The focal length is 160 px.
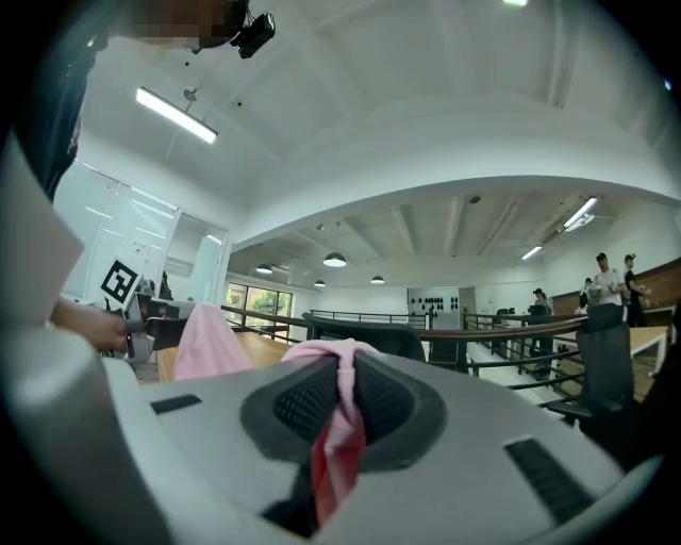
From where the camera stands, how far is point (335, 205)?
1.671 m

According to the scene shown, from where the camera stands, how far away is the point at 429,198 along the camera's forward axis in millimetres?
1388

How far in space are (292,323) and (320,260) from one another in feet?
18.972

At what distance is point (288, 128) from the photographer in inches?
80.59

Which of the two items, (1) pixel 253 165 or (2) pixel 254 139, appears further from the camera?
(1) pixel 253 165

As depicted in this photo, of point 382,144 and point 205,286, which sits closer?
point 382,144

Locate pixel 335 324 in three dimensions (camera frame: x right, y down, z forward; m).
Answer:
(-0.023, 0.109, 0.322)

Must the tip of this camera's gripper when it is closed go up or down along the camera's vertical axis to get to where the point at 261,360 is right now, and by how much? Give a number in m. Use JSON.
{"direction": "down", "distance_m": 0.520}

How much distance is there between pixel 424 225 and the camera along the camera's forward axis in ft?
15.175

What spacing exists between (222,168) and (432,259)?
7.491 m

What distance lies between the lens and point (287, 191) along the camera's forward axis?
89.80 inches

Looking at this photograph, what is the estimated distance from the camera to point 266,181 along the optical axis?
280.4 centimetres

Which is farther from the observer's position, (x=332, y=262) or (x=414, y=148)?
(x=332, y=262)

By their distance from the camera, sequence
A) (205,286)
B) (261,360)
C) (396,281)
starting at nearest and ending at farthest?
(261,360)
(205,286)
(396,281)

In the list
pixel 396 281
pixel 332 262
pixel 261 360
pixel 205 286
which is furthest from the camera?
pixel 396 281

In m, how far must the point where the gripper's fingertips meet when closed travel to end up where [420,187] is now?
1.570

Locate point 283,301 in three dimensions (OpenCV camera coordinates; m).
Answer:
(-3.026, 1.445, 7.294)

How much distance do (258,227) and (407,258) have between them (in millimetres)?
6065

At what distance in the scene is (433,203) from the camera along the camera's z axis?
3638 millimetres

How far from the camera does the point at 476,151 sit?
1.046 metres

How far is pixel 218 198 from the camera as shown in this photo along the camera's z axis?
2.474 m

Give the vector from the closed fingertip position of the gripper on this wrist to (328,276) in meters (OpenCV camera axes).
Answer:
(-0.875, 0.166, 7.469)

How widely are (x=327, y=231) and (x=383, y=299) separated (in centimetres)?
368.4

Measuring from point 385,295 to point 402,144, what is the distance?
591.7 cm

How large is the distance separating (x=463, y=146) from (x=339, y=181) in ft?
4.577

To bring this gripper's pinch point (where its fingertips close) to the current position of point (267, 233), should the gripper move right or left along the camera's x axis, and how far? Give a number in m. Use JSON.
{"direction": "left", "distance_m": 1.232}

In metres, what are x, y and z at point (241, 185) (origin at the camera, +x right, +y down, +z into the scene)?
(-2.279, -1.853, 2.837)
